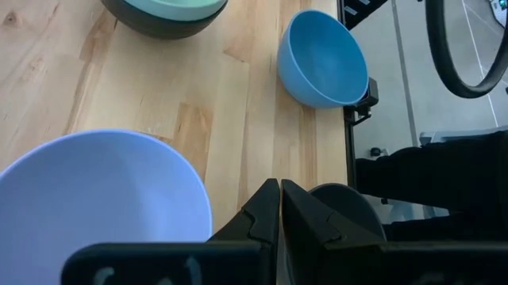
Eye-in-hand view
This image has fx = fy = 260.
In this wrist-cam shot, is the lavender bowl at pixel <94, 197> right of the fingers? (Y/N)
N
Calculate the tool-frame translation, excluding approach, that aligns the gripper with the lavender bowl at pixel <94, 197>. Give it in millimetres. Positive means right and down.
[-156, 68]
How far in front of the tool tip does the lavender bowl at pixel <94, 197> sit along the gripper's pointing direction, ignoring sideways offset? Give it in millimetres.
103
